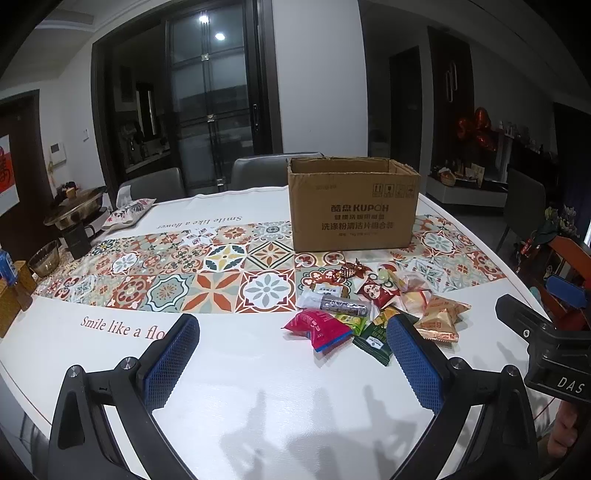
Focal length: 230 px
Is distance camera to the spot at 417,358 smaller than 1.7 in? No.
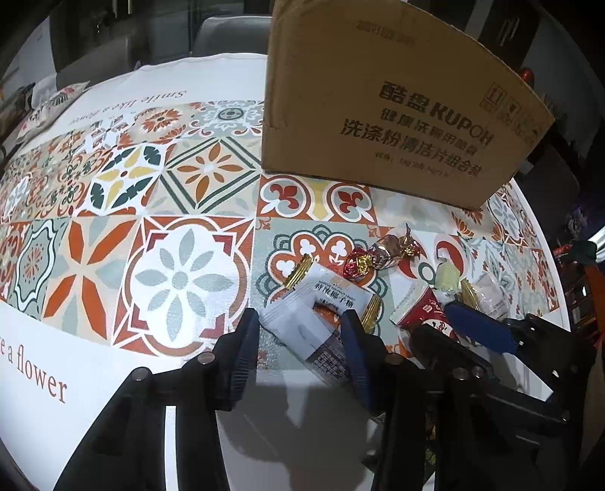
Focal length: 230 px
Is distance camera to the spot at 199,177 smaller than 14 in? Yes.
